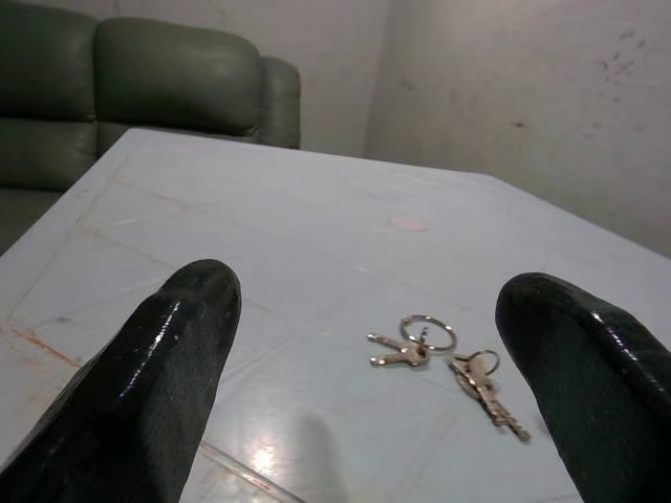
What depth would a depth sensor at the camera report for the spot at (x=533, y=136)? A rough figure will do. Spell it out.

nine hundred seventy-two millimetres

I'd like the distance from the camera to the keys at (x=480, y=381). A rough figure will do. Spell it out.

two hundred fifty-nine millimetres

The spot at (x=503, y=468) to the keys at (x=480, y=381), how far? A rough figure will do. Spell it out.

fifty-nine millimetres

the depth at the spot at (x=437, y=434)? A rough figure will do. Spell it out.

two hundred twenty-one millimetres

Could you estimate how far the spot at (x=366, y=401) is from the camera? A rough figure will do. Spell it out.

two hundred thirty-four millimetres

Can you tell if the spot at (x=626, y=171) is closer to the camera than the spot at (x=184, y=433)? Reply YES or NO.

NO

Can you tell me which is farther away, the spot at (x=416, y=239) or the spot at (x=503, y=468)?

the spot at (x=416, y=239)

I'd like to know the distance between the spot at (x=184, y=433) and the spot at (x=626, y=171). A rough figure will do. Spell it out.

nine hundred seventy-four millimetres

